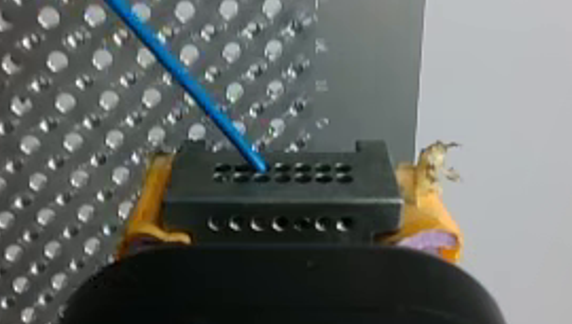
Question: What is the distance between the camera and the connector at pixel (278, 193)? Round it.
Answer: approx. 0.12m

Question: Measure the straight-line distance from the connector at pixel (278, 193) to the spot at (60, 60). Round it.
Answer: approx. 0.22m

Question: The spot at (335, 320) further away than the spot at (263, 85)? Yes or no?
Answer: no

Question: How far does the camera sit from the spot at (221, 87)? Round it.
Answer: approx. 0.32m

Question: Which object, the spot at (172, 231) or the spot at (155, 134), has more distance to the camera?
Answer: the spot at (155, 134)

Question: Check: the spot at (60, 60) nearer than 0.4m to camera? Yes or no?
Answer: yes

